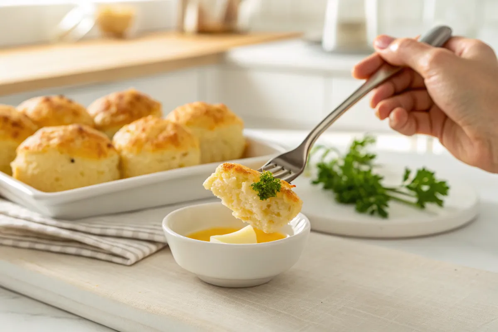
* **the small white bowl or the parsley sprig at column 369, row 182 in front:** The small white bowl
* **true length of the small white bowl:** 94mm
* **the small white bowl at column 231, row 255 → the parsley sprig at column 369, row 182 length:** 214mm
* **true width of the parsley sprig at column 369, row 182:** 67mm
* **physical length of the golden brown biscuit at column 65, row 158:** 89mm
